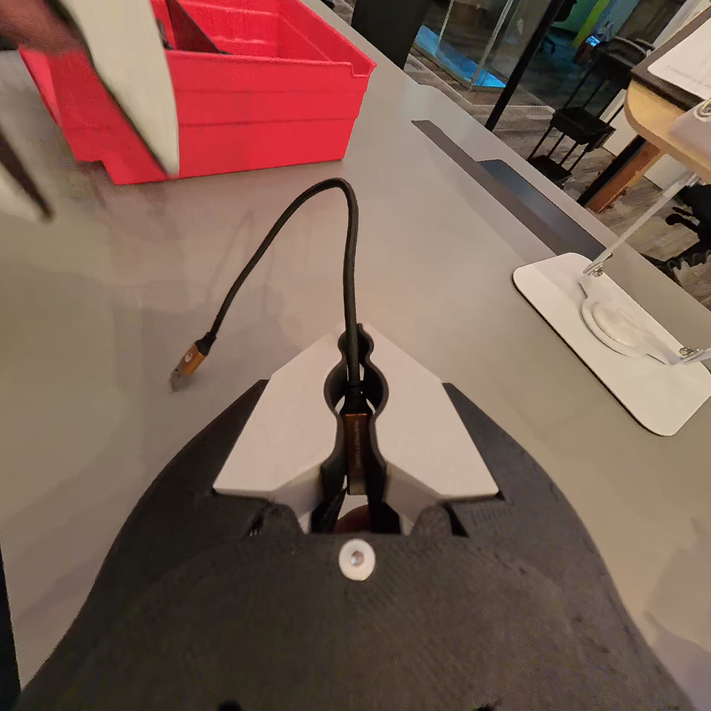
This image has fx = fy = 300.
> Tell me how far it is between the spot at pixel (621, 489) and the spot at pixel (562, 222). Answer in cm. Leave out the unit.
40.3
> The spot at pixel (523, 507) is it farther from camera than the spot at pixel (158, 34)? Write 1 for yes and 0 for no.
0
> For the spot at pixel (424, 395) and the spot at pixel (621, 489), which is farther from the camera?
spot at pixel (621, 489)
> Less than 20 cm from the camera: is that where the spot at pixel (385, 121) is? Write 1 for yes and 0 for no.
0
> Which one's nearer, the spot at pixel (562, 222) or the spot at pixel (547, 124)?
spot at pixel (562, 222)
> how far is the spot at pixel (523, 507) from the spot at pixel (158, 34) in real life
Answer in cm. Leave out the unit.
15.1
